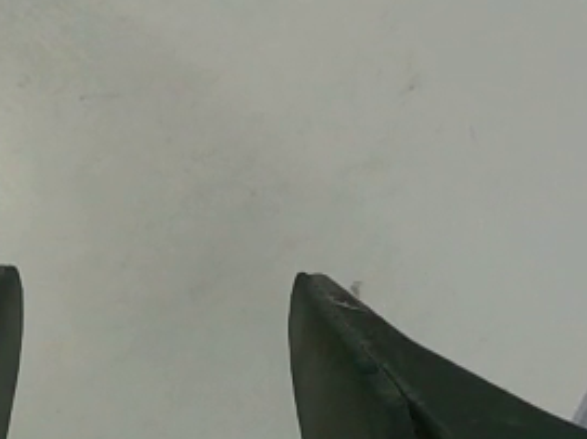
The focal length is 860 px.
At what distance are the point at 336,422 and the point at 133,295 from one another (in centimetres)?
38.6

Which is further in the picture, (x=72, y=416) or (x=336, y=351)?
(x=72, y=416)

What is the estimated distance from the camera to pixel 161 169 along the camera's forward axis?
500mm

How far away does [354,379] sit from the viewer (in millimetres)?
103

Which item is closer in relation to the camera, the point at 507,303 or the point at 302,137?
the point at 302,137

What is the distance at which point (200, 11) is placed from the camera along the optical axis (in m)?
0.518

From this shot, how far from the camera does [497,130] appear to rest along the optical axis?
0.605m

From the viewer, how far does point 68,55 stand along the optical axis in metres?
0.480

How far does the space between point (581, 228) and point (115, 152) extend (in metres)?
0.336

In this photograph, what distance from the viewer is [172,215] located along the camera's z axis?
50.1 centimetres

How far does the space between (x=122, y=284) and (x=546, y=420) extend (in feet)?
1.359

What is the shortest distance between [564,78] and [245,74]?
244 millimetres

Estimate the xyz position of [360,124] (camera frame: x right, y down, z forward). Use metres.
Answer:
(0.042, -0.062, 0.560)

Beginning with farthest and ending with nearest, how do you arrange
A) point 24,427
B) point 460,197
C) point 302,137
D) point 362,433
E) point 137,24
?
point 460,197 > point 302,137 > point 137,24 > point 24,427 > point 362,433

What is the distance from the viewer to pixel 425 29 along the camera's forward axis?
0.587 m

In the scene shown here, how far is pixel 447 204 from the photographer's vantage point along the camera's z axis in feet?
1.912

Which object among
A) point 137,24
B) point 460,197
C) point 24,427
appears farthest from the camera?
point 460,197

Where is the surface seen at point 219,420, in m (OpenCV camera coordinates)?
(-0.044, 0.118, 0.504)

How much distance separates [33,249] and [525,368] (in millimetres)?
336

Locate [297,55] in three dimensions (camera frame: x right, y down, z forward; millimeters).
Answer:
(2, -105, 544)

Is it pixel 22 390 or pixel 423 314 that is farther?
pixel 423 314

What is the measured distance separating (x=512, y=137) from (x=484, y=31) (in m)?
0.076

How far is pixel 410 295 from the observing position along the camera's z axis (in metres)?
0.565
